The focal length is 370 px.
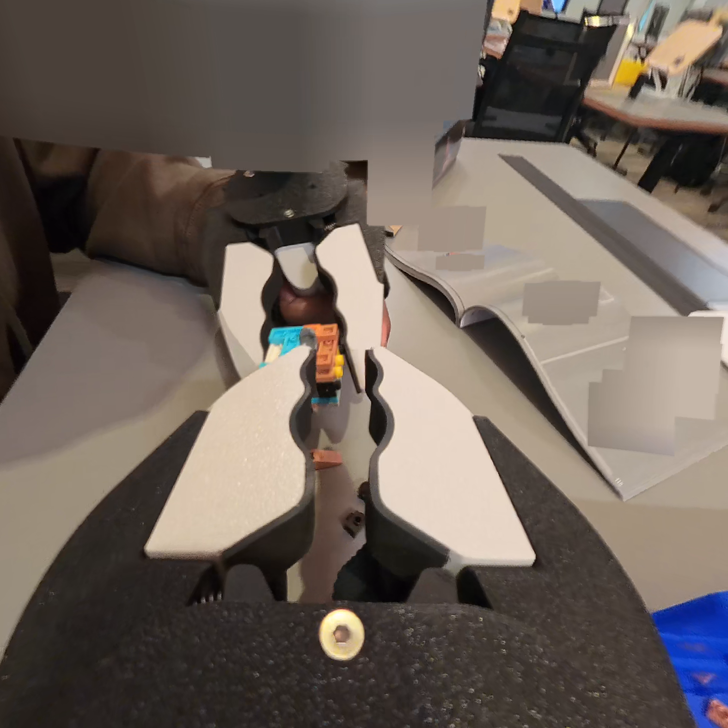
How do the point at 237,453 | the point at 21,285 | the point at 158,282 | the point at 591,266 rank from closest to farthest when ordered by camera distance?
the point at 237,453 < the point at 21,285 < the point at 158,282 < the point at 591,266

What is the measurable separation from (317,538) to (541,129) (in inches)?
100.11

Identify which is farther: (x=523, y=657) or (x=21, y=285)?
(x=21, y=285)

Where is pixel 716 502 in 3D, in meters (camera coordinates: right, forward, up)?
(0.218, 0.244, -0.087)

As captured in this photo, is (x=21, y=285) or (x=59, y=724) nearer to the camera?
(x=59, y=724)

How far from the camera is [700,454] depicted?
0.877 ft

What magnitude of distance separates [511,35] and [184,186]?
2.21m

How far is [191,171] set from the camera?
11.85 inches

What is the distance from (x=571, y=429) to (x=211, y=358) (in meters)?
0.26

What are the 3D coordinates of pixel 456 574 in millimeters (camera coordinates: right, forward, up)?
(15, 63, -36)

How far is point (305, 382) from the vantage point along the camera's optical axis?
0.11 m

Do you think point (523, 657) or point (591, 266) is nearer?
point (523, 657)

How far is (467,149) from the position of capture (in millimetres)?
706

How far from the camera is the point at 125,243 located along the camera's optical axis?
307mm

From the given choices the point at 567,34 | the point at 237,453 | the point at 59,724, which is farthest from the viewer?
the point at 567,34

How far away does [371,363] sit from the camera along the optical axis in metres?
0.12

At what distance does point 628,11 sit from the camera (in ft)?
17.51

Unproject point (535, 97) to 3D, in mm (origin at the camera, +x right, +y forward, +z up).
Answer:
(870, 2023, 1365)

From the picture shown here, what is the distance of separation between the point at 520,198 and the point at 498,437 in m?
0.57

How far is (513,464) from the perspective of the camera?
8.4cm

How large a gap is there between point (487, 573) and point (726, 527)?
265mm

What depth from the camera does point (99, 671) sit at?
4.3 centimetres

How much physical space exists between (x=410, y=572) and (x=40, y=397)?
0.884 ft
